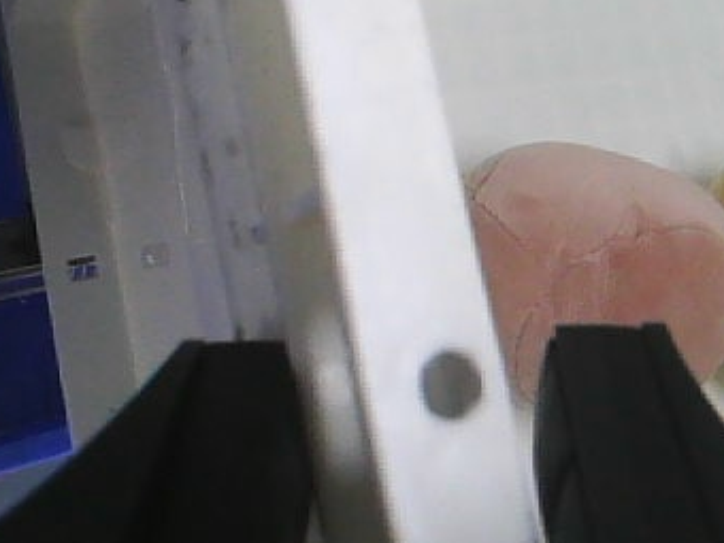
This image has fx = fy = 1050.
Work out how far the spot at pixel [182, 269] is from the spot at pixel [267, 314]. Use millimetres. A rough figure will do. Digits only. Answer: 115
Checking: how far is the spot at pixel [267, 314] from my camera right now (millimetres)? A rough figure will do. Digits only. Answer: 116
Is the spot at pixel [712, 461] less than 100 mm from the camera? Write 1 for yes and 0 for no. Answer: 1
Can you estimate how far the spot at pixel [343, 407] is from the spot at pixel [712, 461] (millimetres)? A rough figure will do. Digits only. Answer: 31
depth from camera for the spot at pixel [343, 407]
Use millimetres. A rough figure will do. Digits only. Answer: 96
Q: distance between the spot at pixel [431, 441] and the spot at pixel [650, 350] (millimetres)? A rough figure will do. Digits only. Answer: 24
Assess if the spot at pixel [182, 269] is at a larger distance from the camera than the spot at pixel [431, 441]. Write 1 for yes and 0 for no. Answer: 1
